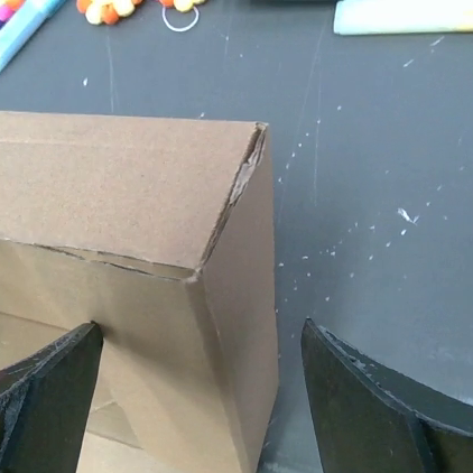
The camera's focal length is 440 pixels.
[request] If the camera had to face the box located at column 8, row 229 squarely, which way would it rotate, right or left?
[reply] Left.
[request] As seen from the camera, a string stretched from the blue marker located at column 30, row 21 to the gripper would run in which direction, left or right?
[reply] Right.
